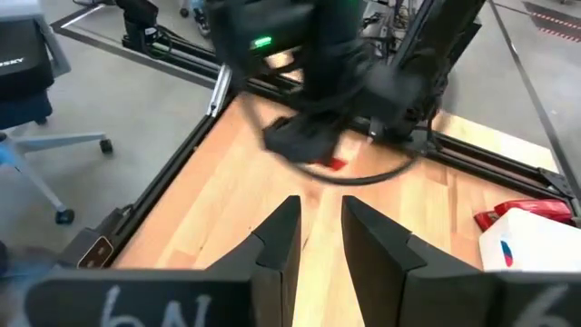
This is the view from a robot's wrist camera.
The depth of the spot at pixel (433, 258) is 6.5 cm.
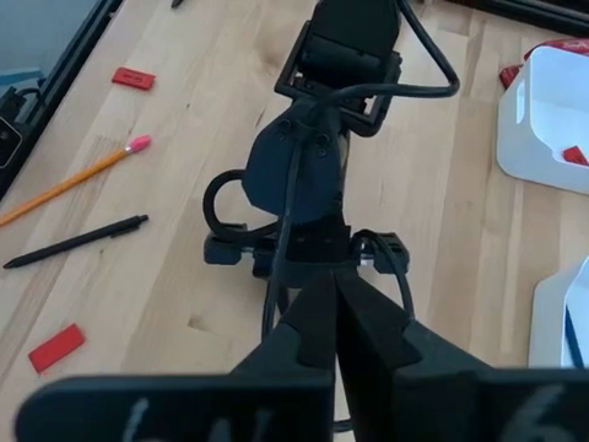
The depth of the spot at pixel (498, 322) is 42.2 cm.
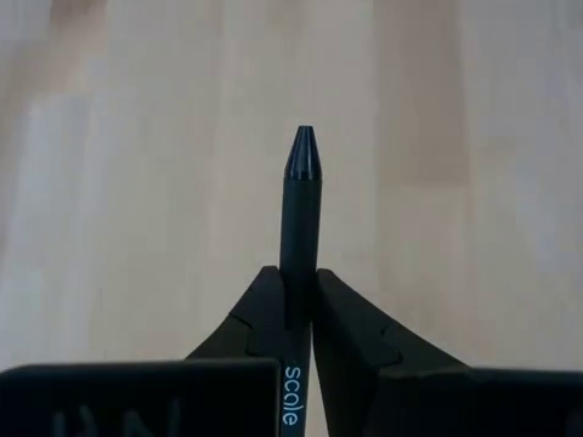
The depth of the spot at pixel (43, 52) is 27.7 cm.
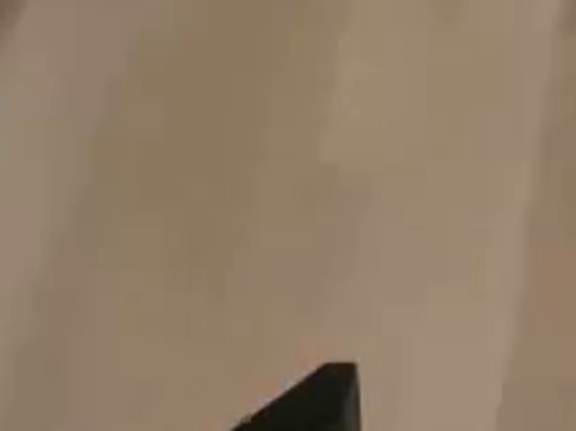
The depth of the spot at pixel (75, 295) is 37.6 cm.
